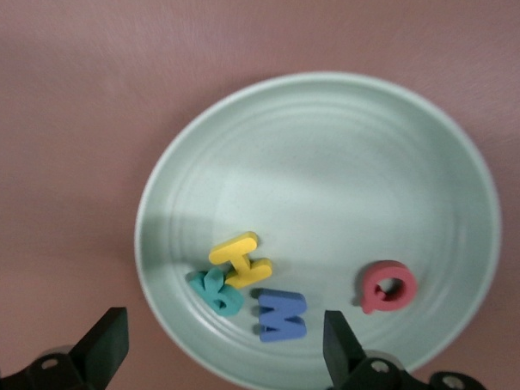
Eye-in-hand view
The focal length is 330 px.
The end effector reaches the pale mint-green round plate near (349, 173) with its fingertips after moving 0.069 m right, 0.075 m up and 0.036 m forward.
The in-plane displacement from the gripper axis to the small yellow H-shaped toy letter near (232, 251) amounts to 0.001 m right and 0.028 m up.
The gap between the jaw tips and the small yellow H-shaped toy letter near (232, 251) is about 0.051 m.
